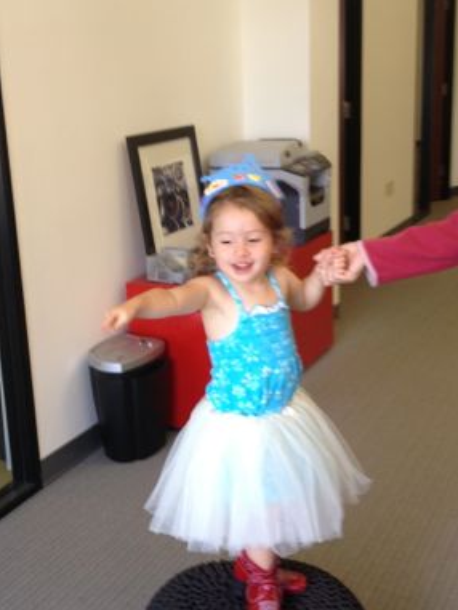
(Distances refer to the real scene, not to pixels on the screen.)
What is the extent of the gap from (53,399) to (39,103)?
1108mm

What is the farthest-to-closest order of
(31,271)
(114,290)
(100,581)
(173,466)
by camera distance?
(114,290)
(31,271)
(100,581)
(173,466)

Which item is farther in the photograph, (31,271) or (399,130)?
(399,130)

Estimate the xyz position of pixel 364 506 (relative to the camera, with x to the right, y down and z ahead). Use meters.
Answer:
(0.47, 0.71, 2.93)

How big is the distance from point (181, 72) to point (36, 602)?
2.57m

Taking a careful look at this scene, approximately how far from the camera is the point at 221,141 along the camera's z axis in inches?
177

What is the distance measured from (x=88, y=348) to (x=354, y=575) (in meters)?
1.46

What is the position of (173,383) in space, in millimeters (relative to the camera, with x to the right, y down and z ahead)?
(-234, 332, 3518)

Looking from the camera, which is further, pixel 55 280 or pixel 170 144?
pixel 170 144

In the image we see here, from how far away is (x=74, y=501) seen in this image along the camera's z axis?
9.91 ft

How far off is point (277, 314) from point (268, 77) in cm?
299

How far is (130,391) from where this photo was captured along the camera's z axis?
321 centimetres

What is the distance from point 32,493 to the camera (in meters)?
3.08

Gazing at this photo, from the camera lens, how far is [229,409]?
1.86m

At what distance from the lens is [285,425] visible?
1.85 meters

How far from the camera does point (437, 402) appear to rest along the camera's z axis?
387 centimetres

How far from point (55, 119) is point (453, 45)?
6607 mm

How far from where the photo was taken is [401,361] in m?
4.46

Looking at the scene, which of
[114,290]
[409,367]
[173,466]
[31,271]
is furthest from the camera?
[409,367]

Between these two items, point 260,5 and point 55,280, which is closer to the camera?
point 55,280

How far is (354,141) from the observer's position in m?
6.23

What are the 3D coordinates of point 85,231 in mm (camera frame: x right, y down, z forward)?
(-576, -296, 3347)

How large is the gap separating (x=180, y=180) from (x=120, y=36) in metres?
0.72
